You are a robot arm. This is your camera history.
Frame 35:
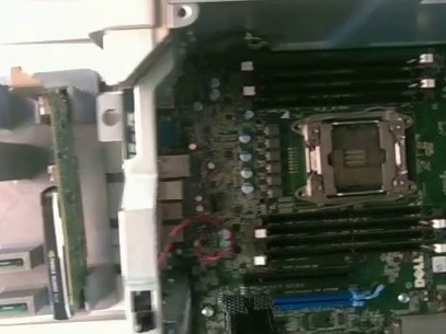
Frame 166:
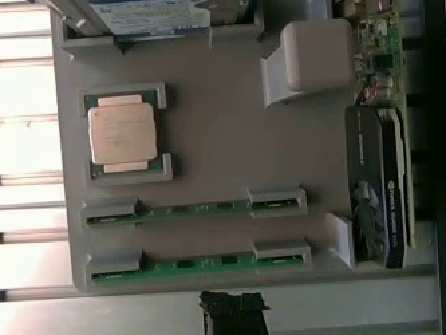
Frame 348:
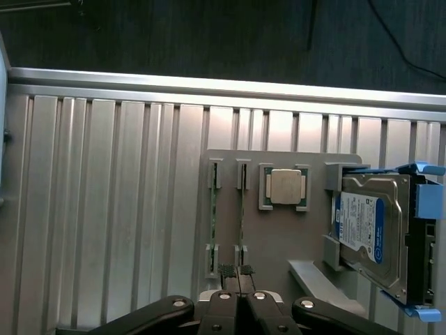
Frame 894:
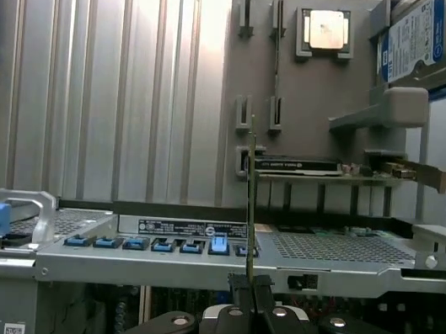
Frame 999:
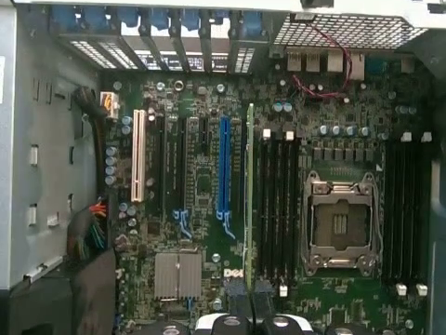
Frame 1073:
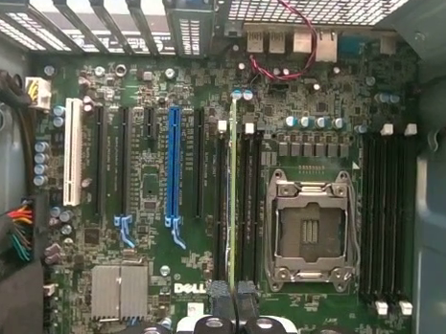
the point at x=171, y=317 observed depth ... 31.9 centimeters
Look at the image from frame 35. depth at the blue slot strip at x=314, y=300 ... 35.7 centimeters
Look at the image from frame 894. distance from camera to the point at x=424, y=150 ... 38.6 centimeters
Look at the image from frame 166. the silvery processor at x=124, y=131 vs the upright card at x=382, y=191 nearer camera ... The upright card
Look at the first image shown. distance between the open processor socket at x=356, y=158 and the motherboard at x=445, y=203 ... 8.6 centimeters
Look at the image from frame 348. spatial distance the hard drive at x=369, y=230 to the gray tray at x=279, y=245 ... 12.4 centimeters
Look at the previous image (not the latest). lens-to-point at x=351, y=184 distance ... 35.6 centimeters
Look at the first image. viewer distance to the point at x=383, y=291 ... 36.3 centimeters
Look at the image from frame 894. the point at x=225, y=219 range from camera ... 37.0 centimeters
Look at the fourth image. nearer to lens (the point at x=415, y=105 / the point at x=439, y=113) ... The point at x=415, y=105
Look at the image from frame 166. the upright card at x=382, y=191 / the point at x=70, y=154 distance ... 20.3 centimeters
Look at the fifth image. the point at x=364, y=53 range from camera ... 32.7 centimeters
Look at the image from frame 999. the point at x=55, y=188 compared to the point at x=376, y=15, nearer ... The point at x=376, y=15
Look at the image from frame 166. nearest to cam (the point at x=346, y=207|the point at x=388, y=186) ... The point at x=388, y=186
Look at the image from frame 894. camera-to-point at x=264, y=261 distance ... 23.0 centimeters
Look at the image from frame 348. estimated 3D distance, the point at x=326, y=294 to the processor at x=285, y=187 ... 13.1 centimeters
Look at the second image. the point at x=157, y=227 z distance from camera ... 36.3 centimeters
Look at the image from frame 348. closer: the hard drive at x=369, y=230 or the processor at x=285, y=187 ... The hard drive
